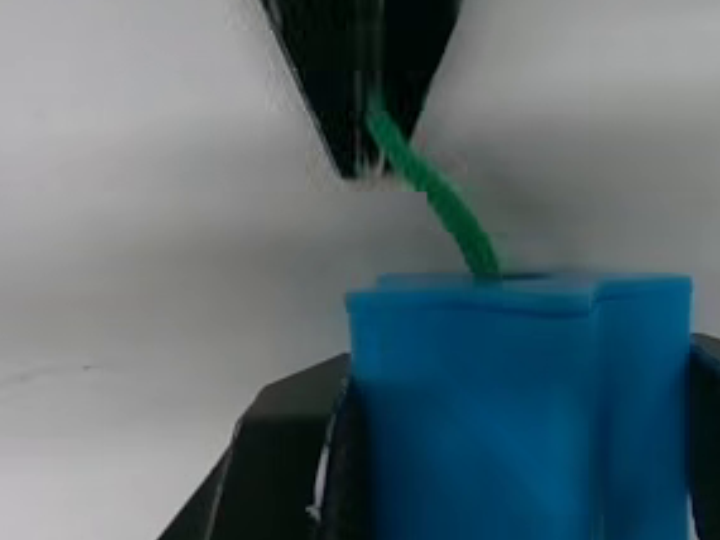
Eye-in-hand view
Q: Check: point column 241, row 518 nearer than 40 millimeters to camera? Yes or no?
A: No
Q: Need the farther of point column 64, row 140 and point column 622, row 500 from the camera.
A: Point column 64, row 140
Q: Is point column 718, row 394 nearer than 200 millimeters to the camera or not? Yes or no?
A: Yes
